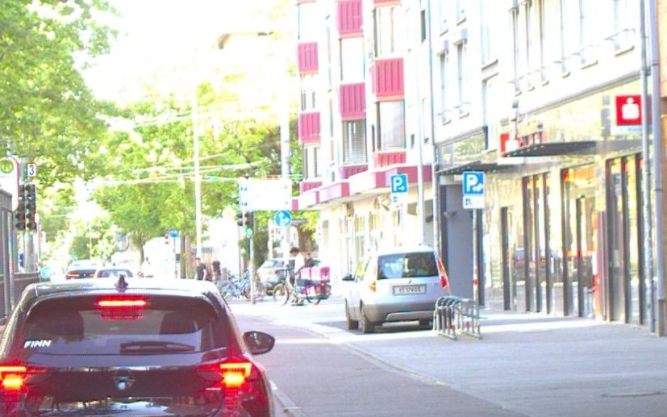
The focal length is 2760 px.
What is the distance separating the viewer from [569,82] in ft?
189

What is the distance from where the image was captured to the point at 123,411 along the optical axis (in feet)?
47.6

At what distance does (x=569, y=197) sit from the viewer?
190 ft

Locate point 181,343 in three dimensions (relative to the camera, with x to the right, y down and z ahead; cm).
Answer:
(-82, 72, 1485)

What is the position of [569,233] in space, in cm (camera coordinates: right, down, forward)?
(499, 54, 5912)

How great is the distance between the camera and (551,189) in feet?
199

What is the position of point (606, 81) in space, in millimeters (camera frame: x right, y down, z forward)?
(5191, -2392, 53286)

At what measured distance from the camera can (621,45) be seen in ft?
170

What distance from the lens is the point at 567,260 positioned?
59281mm

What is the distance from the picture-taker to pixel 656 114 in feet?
155

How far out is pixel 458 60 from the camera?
245 ft

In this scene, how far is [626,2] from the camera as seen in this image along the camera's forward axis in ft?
167
